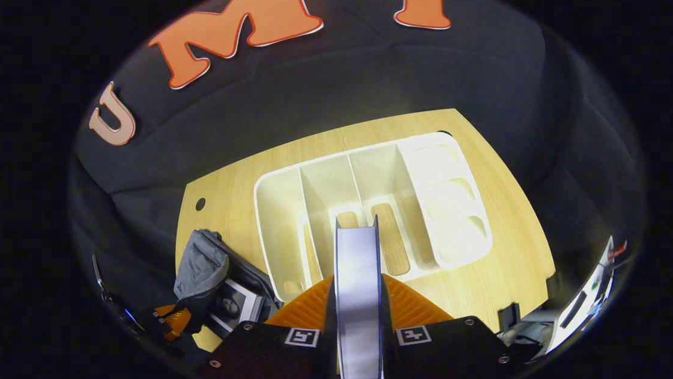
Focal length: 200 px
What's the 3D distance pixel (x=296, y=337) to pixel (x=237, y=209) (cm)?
56.2 centimetres

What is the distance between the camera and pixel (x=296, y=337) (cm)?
5.8 centimetres

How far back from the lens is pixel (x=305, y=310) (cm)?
9.0 centimetres

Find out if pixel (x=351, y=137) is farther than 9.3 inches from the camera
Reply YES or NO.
YES

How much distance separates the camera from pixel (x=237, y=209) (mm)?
541 millimetres

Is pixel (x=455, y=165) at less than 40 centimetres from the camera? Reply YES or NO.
YES

